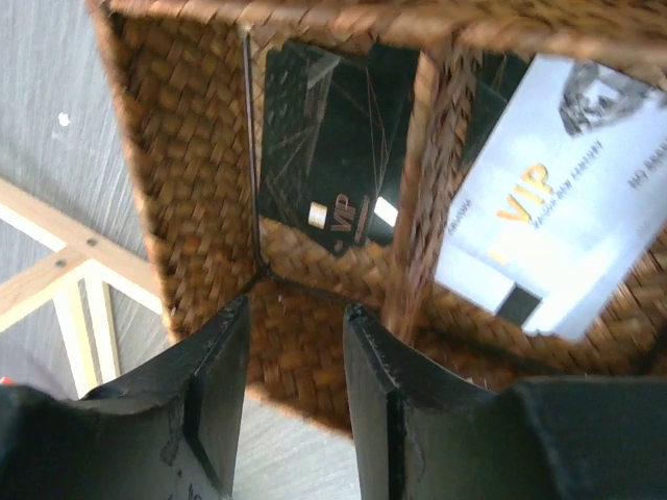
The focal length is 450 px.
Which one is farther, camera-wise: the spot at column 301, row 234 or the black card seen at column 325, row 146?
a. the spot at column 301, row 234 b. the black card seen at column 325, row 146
a.
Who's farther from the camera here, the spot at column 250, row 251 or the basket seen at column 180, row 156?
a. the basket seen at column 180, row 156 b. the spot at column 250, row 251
b.
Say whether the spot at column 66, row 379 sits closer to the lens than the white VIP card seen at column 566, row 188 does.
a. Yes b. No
b.
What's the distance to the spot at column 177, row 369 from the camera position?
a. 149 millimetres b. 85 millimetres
b.
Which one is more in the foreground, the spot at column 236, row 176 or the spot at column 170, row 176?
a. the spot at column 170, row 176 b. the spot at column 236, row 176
a.
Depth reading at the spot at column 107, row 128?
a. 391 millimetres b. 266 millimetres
b.
